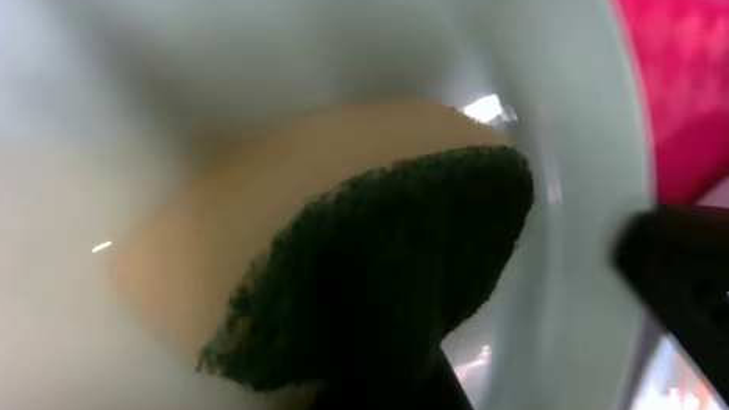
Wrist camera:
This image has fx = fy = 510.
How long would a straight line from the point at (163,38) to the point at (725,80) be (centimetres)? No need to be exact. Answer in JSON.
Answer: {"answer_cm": 16}
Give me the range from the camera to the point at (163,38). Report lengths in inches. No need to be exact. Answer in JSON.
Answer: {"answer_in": 3}
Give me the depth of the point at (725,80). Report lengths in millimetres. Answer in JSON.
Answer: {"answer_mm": 151}
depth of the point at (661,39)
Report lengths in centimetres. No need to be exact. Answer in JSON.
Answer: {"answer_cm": 13}
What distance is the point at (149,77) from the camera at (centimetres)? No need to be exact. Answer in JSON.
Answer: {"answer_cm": 7}
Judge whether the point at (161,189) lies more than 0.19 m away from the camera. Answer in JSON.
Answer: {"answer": false}
